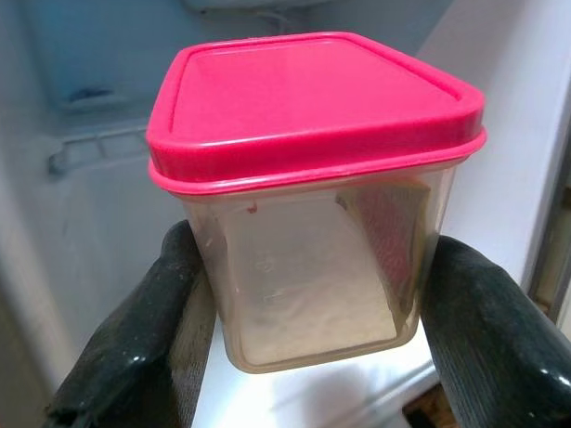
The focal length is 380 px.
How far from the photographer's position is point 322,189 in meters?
0.067

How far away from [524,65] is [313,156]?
308mm

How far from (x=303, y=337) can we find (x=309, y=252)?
0.031 meters

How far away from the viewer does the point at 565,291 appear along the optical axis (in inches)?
12.10

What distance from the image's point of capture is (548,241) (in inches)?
12.26

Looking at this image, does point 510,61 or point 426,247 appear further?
point 510,61

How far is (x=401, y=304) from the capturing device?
0.311 feet

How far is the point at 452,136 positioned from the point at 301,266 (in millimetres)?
42

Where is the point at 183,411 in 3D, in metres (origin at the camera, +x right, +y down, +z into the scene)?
(-0.018, 0.036, 0.068)

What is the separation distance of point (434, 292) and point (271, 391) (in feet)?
0.766

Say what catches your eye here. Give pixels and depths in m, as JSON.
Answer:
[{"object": "pink lid", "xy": [309, 101], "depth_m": 0.076}]

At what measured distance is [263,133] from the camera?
6.3 centimetres

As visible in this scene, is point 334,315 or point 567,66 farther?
point 567,66

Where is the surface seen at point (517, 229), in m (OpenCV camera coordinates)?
(0.207, 0.014, 0.329)

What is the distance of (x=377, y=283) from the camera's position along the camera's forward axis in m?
0.090

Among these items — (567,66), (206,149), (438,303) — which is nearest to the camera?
(206,149)

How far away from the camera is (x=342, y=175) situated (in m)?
0.064

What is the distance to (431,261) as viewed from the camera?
88 mm
